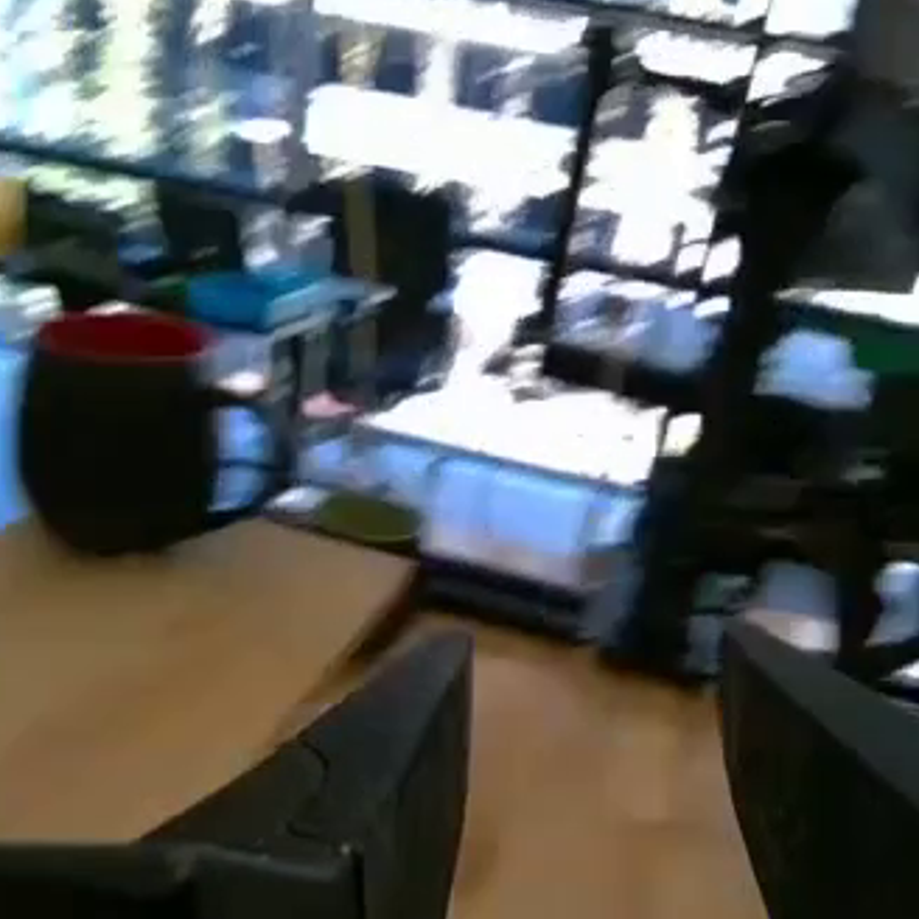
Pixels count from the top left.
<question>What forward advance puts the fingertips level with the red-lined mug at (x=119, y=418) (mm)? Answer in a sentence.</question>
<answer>The approach-axis offset between the TCP and the red-lined mug at (x=119, y=418) is 314 mm.</answer>
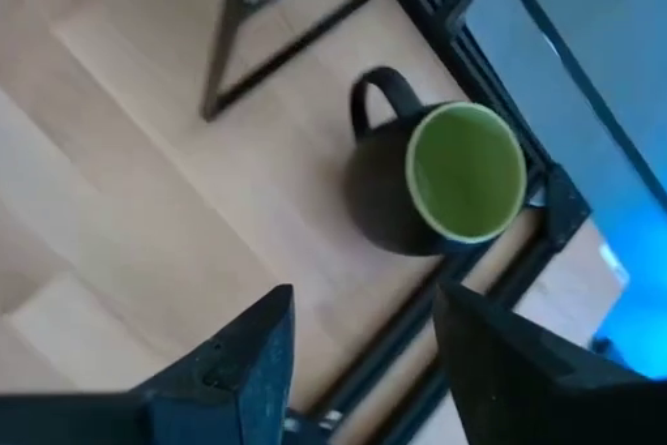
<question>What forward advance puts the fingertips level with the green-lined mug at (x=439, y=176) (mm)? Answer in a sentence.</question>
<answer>The approach-axis offset between the TCP and the green-lined mug at (x=439, y=176) is 198 mm.</answer>
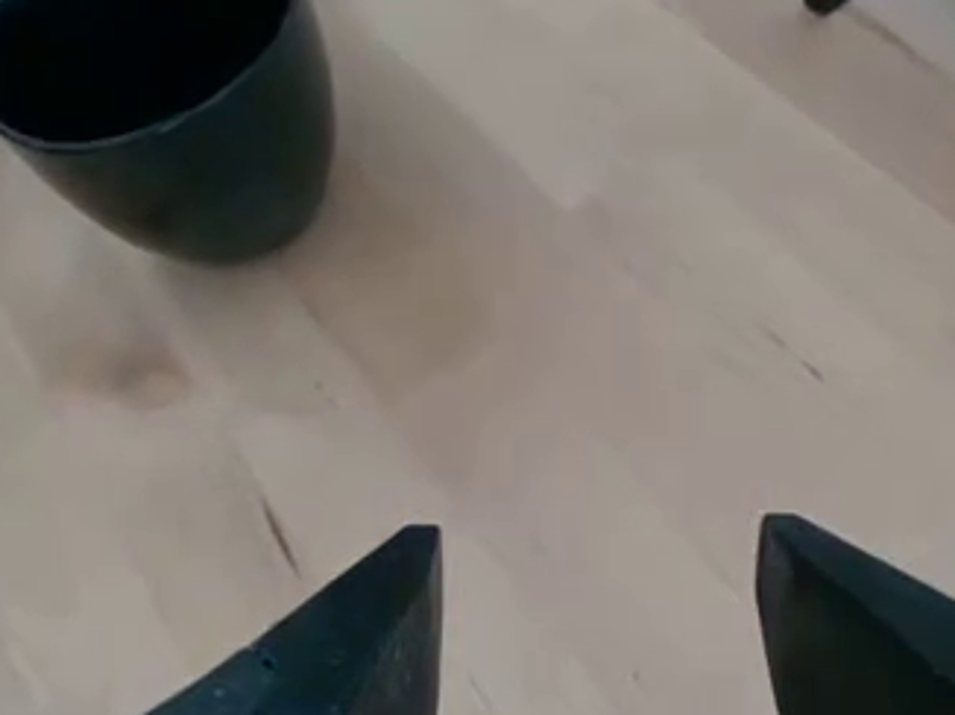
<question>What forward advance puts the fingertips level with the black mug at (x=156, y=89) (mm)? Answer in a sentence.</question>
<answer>The approach-axis offset between the TCP and the black mug at (x=156, y=89) is 275 mm.</answer>
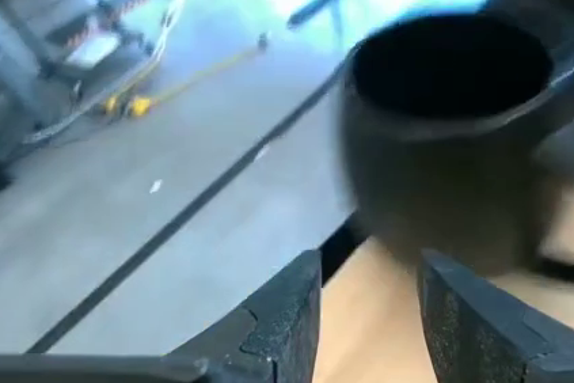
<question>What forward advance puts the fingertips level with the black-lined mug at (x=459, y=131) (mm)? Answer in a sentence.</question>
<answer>The approach-axis offset between the TCP and the black-lined mug at (x=459, y=131) is 42 mm.</answer>
